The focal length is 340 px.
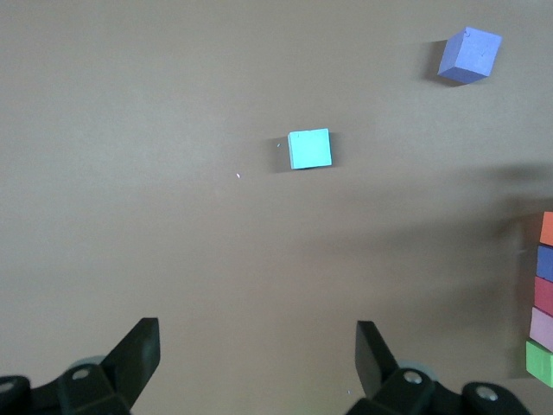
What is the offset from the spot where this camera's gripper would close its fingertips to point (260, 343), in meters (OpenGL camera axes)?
(-0.026, -0.194, -0.483)

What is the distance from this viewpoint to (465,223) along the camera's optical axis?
62.4 cm

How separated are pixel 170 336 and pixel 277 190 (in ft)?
1.142

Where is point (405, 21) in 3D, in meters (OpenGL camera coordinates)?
(0.217, 0.326, -0.569)

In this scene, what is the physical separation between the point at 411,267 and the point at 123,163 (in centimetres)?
56.3

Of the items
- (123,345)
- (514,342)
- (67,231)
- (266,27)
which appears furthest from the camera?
(514,342)

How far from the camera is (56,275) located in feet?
2.025

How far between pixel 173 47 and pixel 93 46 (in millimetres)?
134

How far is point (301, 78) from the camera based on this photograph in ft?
1.898

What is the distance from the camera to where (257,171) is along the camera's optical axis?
0.599 m

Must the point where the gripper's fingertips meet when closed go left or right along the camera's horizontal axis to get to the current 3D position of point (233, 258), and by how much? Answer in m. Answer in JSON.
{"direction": "left", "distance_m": 0.074}

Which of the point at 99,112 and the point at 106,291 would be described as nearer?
the point at 99,112

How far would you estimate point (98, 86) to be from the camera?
0.571 m

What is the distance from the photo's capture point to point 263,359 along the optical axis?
0.652m

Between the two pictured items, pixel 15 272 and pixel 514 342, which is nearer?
pixel 15 272

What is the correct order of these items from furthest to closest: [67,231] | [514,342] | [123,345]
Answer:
[514,342] → [67,231] → [123,345]

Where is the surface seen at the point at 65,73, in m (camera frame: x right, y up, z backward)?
(-0.365, 0.234, -0.567)

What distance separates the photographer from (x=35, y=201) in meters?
0.596

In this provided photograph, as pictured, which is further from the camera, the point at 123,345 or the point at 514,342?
the point at 514,342

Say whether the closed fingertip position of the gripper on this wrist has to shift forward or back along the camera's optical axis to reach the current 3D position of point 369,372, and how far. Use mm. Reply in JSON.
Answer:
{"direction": "back", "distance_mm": 36}

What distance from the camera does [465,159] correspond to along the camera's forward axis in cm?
60.7

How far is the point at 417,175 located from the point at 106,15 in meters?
0.604

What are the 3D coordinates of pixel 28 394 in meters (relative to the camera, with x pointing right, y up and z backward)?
(-0.076, -0.055, -0.101)

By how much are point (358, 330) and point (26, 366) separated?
757 mm

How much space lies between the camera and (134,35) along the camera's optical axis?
0.561 metres

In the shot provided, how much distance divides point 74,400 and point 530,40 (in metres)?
0.776

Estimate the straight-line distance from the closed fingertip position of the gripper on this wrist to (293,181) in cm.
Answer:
45.6
